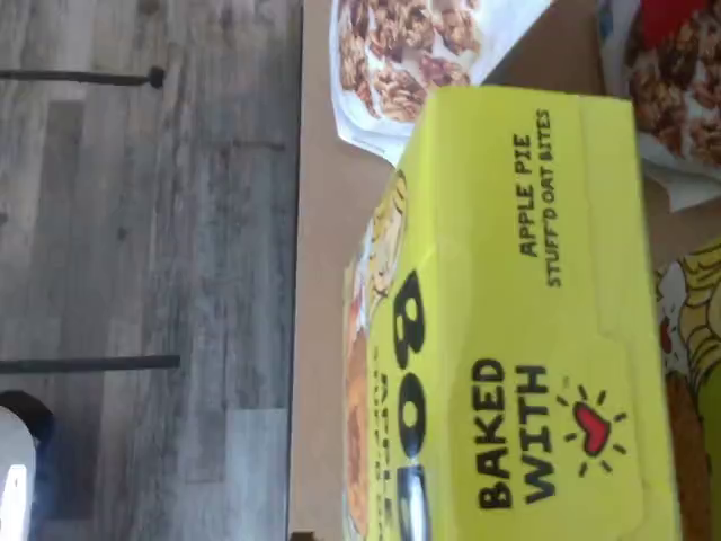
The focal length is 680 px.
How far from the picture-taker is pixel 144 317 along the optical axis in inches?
39.42

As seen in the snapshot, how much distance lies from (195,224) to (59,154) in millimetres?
238

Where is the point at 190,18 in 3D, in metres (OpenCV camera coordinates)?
(-0.302, -0.444, 1.150)

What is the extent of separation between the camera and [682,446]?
0.22 metres

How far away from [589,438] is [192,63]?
3.665ft

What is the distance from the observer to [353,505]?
227mm

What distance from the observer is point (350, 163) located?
1.024 ft

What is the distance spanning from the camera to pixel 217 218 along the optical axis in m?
1.06

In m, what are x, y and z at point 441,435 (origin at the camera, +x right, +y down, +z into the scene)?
(0.014, 0.030, 0.134)

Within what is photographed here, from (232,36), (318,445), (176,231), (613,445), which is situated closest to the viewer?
(613,445)

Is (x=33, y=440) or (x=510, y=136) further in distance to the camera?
(x=33, y=440)

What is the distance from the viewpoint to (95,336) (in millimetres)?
987

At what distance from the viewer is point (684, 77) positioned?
0.27 m

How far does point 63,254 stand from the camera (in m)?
1.02

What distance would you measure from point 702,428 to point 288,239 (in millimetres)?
882

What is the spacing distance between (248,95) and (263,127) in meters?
0.06

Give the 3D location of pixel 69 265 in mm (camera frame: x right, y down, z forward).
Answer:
(-445, -26, 1012)

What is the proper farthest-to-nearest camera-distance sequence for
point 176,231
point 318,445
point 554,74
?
point 176,231
point 554,74
point 318,445

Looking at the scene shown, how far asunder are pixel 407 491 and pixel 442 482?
0.81 inches

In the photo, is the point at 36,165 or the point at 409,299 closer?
the point at 409,299

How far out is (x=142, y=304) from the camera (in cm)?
100.6

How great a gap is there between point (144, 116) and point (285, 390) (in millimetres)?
494

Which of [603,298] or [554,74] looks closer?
[603,298]
